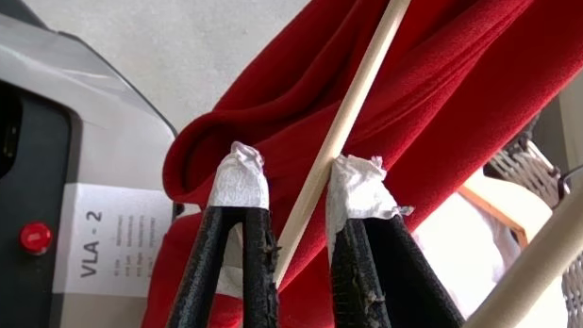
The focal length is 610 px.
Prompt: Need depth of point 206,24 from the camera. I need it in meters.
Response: Approximately 0.969 meters.

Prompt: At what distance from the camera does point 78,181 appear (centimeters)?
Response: Roughly 55.6 centimeters from the viewpoint.

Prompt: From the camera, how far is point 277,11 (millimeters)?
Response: It's about 1036 millimeters away.

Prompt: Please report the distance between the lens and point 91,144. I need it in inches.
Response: The camera is 22.6 inches from point 91,144.

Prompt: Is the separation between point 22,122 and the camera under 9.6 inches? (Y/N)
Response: N

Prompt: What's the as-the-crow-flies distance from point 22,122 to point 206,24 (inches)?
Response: It comes to 17.9 inches.

